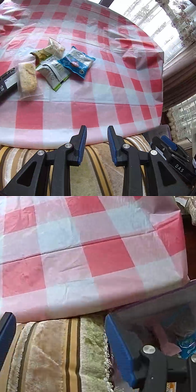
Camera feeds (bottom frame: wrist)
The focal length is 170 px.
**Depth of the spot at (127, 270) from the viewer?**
~21.1 centimetres.

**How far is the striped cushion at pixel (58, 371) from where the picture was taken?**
~12.7 centimetres.

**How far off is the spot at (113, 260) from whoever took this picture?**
~21.7 centimetres.

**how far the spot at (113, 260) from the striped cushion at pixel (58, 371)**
~14.6 centimetres.

